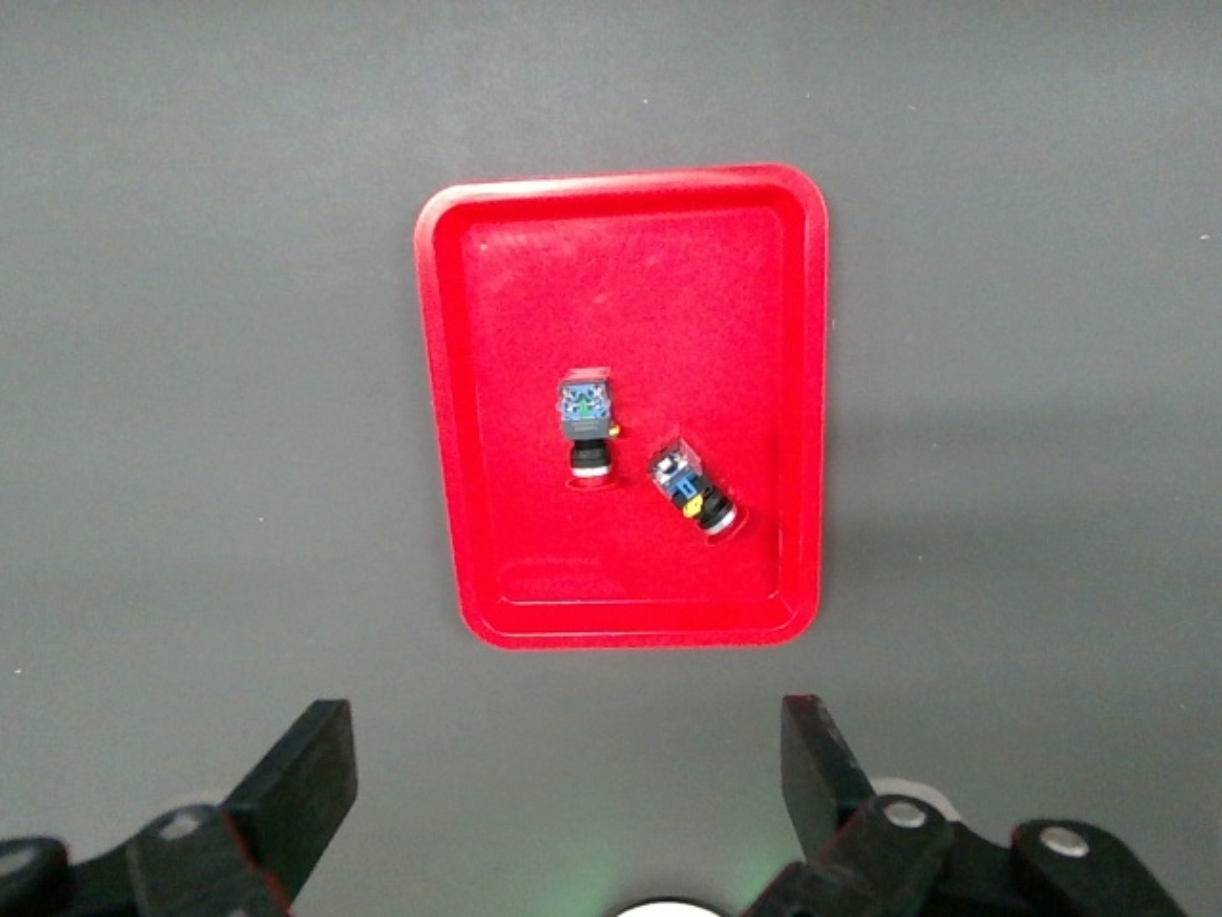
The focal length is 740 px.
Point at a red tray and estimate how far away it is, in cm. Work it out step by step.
Pixel: (680, 281)
Opposite edges: (619, 176), (625, 644)
Size in the image = √((625 − 619)² + (644 − 176)²) = 468 px
Actual size ≈ 32.9 cm
Depth = focal length × actual size ÷ size in the image = 740 × 32.9 ÷ 468 = 52.0 cm
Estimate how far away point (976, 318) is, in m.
0.498
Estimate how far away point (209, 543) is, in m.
0.584
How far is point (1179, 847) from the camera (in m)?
0.606
